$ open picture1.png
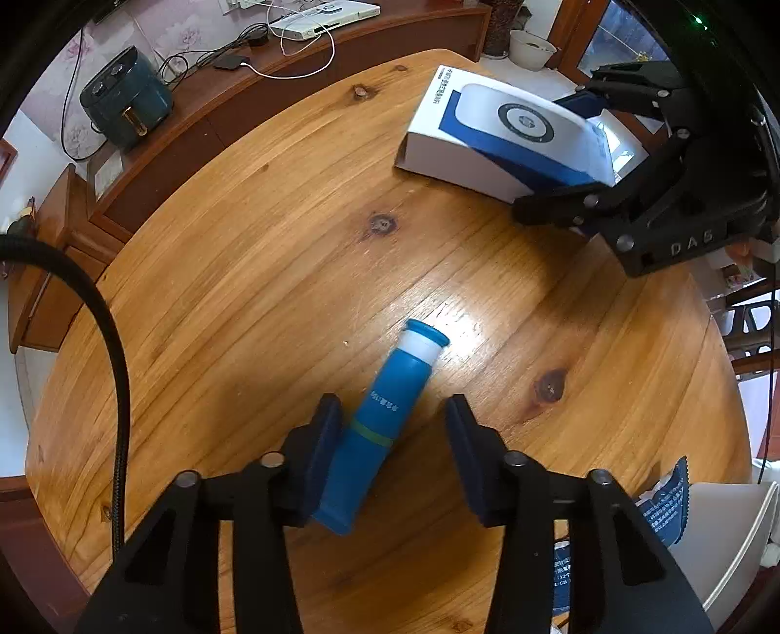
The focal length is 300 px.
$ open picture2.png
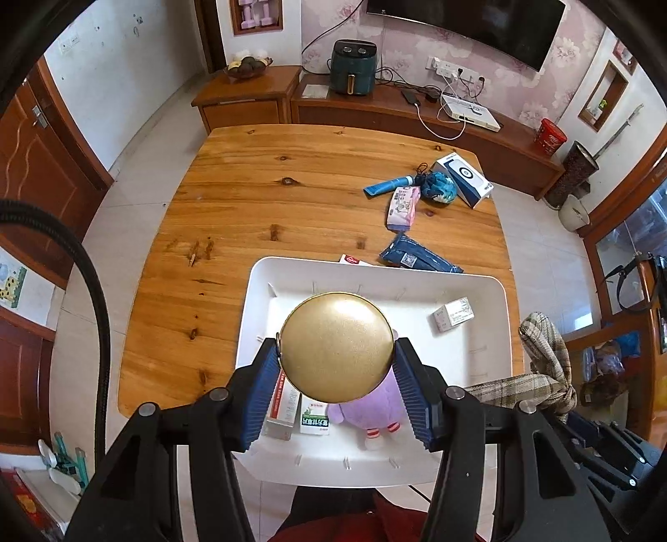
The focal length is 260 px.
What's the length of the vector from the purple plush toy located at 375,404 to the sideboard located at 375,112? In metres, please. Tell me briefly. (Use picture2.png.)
Around 1.202 m.
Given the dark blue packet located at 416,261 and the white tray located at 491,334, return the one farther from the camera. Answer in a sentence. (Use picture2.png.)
The dark blue packet lies farther out.
